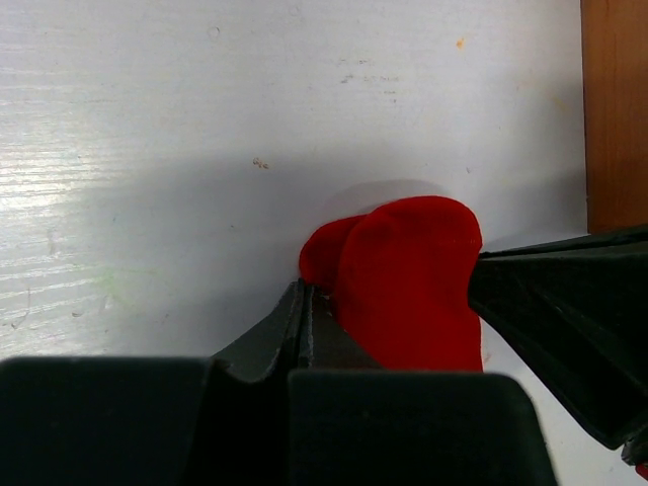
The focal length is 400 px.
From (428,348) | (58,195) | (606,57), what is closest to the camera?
(58,195)

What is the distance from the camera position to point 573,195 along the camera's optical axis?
0.217m

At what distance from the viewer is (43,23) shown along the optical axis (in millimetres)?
114

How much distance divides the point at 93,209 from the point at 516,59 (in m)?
0.196

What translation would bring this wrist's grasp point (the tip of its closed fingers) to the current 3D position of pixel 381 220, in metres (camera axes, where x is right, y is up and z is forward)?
(0.029, 0.028, 0.009)

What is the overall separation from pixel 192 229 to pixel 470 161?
128mm

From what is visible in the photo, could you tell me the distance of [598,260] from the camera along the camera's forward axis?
12.4 centimetres

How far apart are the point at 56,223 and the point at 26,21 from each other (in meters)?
0.058

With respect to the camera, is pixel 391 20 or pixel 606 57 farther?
pixel 606 57

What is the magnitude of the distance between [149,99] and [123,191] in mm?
31

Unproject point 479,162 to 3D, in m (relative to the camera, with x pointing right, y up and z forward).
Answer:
(0.074, 0.039, 0.186)

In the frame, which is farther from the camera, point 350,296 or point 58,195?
point 350,296

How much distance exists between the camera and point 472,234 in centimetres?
17.3

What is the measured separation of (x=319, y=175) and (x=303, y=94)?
3.1 centimetres

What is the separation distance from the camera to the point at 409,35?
0.539ft

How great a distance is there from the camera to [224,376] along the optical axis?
0.130 ft

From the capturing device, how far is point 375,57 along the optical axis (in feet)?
0.521

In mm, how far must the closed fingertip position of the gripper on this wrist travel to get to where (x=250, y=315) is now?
22

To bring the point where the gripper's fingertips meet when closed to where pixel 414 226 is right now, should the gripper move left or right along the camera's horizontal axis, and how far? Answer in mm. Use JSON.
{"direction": "right", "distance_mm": 44}

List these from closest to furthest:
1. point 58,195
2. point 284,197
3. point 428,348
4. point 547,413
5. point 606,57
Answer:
1. point 58,195
2. point 284,197
3. point 428,348
4. point 606,57
5. point 547,413

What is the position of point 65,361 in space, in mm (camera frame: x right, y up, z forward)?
(-22, -10, 34)

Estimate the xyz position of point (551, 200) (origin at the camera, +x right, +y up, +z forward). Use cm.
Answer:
(12.2, 2.4, 20.9)

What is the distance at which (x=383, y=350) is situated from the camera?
0.161m

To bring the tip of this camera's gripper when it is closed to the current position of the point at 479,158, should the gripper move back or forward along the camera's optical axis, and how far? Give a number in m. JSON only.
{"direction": "forward", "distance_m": 0.037}

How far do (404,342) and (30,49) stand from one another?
16.2 centimetres

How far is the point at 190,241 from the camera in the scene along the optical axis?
0.136m

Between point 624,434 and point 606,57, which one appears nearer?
point 624,434
